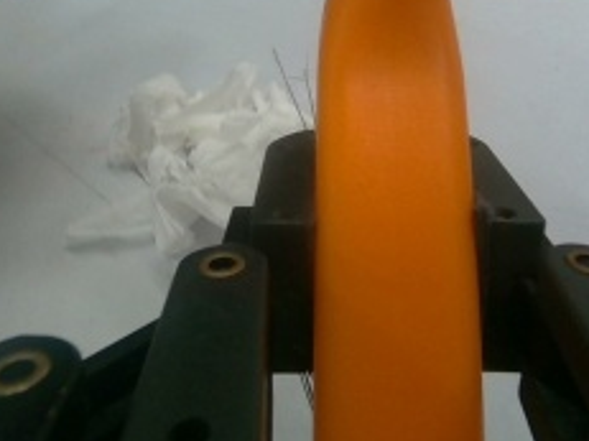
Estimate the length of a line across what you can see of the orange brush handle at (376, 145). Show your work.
Physical span ~ 2.2 cm
Endpoints: (319, 145), (467, 145)
Apparent span = 467 - 319 = 148 px
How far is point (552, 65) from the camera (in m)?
0.30
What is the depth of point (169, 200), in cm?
23.2
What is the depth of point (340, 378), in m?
0.07
